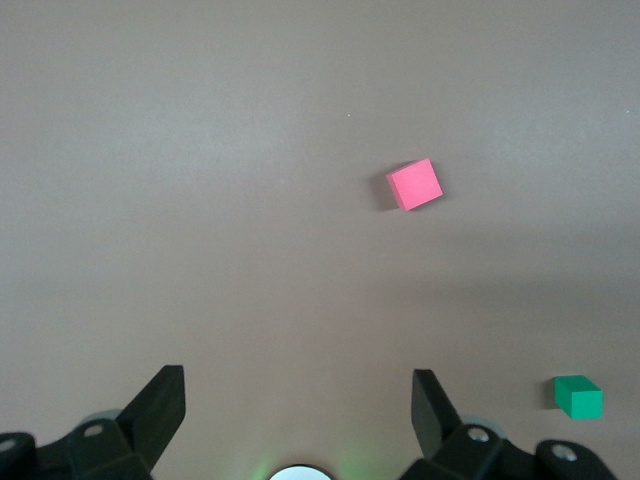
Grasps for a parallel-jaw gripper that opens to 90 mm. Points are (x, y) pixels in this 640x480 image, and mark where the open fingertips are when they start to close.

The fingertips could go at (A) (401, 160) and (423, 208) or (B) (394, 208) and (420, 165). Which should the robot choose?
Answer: A

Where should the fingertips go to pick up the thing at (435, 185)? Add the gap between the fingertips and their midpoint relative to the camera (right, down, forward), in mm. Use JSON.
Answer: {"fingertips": [[387, 195], [437, 173]], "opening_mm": 84, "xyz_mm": [140, -94, 610]}

